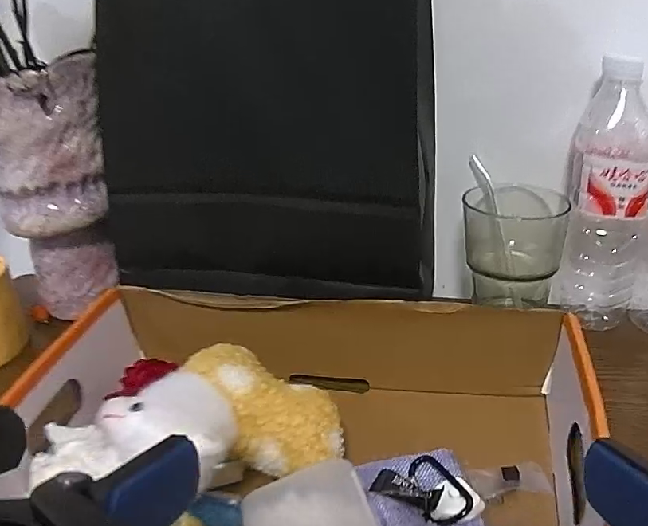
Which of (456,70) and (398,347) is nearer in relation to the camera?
(398,347)

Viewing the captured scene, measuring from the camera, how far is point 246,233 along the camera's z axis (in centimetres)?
44.2

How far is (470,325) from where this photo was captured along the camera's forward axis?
14.63 inches

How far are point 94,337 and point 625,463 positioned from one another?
0.370m

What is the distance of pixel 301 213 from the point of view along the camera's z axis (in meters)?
0.419

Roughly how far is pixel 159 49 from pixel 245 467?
0.963ft

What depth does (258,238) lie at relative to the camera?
44.0 centimetres

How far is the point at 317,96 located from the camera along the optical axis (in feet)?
1.253

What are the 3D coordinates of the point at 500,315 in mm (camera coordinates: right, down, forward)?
(112, 33, 365)

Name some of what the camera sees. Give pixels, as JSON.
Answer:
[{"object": "glass", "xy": [512, 245]}]

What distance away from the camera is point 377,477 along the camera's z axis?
0.314 metres

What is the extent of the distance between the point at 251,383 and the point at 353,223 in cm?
14.4

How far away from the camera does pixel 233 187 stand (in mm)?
430

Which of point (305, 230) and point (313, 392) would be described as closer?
point (313, 392)

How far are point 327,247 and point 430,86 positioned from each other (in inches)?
5.33

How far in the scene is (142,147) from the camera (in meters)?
0.435

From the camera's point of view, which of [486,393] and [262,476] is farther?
[486,393]

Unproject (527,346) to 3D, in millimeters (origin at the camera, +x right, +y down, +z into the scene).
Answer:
(133, 54, 370)
